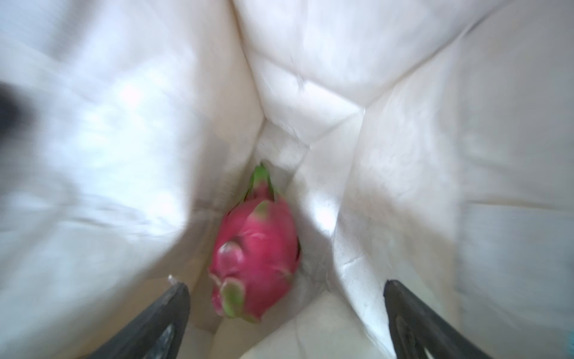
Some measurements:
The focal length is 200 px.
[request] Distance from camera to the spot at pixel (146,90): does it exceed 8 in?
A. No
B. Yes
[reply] A
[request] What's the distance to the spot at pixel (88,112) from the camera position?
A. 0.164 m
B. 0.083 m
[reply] B
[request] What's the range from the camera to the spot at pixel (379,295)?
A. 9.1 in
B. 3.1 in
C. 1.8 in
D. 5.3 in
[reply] D
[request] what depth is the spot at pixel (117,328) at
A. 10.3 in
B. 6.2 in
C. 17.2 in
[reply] B
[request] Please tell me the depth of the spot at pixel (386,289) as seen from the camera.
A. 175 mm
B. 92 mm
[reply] B
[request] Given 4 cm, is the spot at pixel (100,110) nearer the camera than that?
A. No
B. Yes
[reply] A
